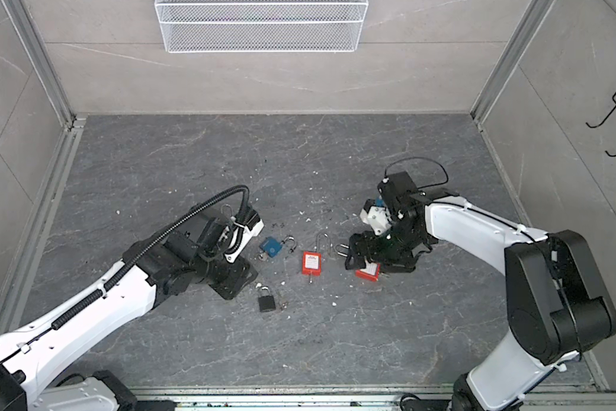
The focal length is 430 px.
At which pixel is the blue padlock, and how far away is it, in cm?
(272, 245), 97.1 cm
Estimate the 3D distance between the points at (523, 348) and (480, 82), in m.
0.870
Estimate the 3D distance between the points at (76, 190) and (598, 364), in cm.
119.4
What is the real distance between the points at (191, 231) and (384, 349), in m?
0.484
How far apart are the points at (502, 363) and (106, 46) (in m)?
1.033
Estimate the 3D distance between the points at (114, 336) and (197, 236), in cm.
38.6
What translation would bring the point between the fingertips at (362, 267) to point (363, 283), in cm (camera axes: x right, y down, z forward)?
0.4, 3.3, 0.3
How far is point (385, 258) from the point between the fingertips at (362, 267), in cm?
10.4
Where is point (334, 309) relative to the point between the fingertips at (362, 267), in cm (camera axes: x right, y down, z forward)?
-6.5, 7.7, -3.3
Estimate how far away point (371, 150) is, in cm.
115.4
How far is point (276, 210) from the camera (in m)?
1.034
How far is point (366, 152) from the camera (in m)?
1.147
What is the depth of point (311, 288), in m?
0.910
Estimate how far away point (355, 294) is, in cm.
90.5
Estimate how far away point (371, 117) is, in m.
1.229
